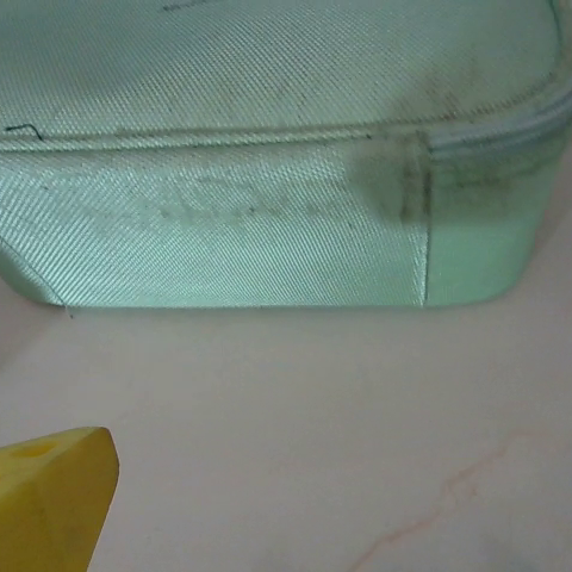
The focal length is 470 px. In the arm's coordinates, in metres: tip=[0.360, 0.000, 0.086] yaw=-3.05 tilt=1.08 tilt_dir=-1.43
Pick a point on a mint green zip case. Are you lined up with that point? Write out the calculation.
Mint green zip case: at (168, 154)
Spot straight below the gripper: (368, 514)
Error right in the image: about -0.053 m
Error up in the image: about 0.084 m
Image right, in the arm's axes = (cos(yaw), sin(yaw)) = (cos(-3.05), sin(-3.05)) = (-0.996, -0.091)
Image up, in the arm's axes = (-sin(yaw), cos(yaw)) = (0.091, -0.996)
Move = error right * image right + error up * image up = -0.053 * (-0.996, -0.091) + 0.084 * (0.091, -0.996) = (0.060, -0.079) m
Target = tip + move = (0.360, 0.000) + (0.060, -0.079) = (0.420, -0.079) m
Length of the move = sqrt(0.060^2 + (-0.079)^2) = 0.099 m
Lined up (within 0.02 m)? 0.099 >= 0.02, so no
